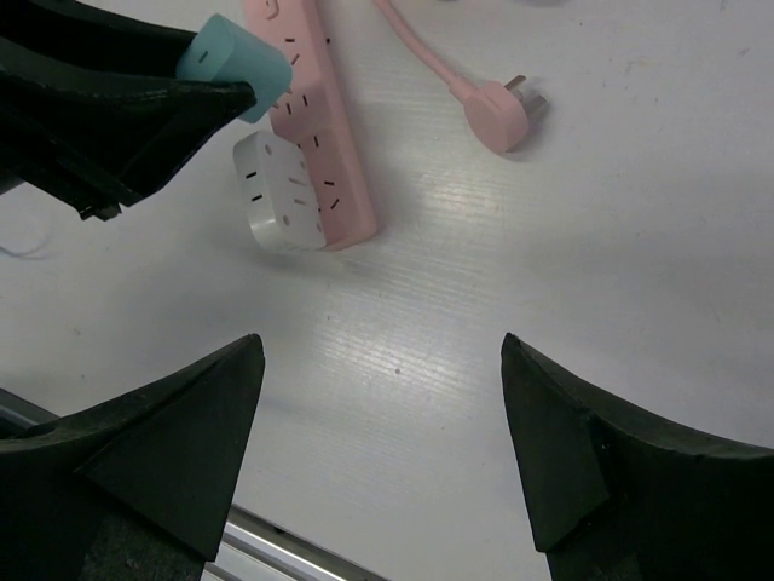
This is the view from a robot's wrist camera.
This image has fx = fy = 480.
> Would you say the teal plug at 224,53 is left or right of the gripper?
That's left.
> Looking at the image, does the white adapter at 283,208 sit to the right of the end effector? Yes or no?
No.
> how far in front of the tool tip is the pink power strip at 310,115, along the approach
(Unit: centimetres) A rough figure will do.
19 centimetres more.
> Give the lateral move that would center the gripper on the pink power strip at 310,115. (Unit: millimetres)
I'd say 51 millimetres to the left.
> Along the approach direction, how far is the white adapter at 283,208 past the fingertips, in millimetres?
112 millimetres in the pointing direction.
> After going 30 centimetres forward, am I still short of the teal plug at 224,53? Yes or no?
No.
